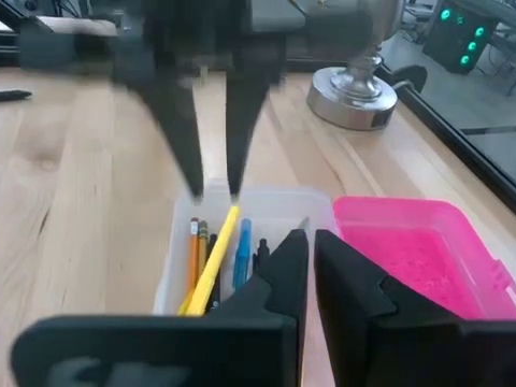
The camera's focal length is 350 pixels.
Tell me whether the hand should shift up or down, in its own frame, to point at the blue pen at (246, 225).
To aim directly at the blue pen at (246, 225), the end effector must shift, in its own frame, down.
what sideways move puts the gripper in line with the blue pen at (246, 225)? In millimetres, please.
For the fingers to line up with the blue pen at (246, 225), the hand should shift 40 millimetres left.
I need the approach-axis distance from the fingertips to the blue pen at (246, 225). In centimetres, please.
In the pointing direction, the distance still to close between the jaws and the blue pen at (246, 225) is 19.1 centimetres.
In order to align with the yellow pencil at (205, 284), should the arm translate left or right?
For alignment with the yellow pencil at (205, 284), the direction of travel is left.
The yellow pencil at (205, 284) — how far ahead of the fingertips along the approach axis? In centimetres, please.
Depth-wise, along the approach, the yellow pencil at (205, 284) lies in front of the fingers by 12.0 centimetres.
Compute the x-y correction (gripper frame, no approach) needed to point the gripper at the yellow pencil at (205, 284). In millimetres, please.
To center the yellow pencil at (205, 284) on the tool axis, the gripper moves 65 millimetres left and 99 millimetres down.
